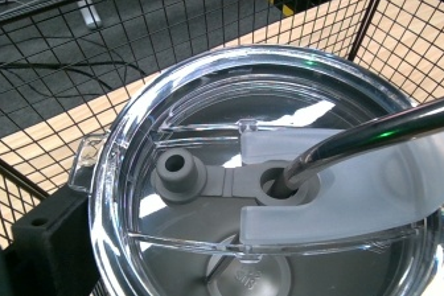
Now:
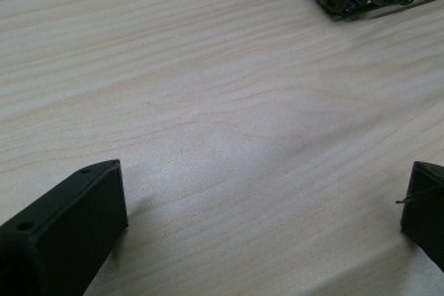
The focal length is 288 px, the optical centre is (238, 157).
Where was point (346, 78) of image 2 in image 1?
out of view
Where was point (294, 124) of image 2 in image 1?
out of view
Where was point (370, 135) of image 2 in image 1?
out of view
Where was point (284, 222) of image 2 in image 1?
out of view
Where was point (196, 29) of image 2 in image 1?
out of view
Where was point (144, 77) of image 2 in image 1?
out of view
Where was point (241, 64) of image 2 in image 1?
out of view
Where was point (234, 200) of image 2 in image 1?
out of view
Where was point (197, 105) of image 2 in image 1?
out of view
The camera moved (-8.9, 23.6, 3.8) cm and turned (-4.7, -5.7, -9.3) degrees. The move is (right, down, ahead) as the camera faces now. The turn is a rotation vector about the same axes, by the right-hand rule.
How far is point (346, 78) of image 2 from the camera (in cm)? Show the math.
Match in image 1: out of view, so can't triangulate
Depth ≈ 12.6 cm
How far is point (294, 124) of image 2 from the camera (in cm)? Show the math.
Match in image 1: out of view, so can't triangulate
Depth ≈ 11.6 cm
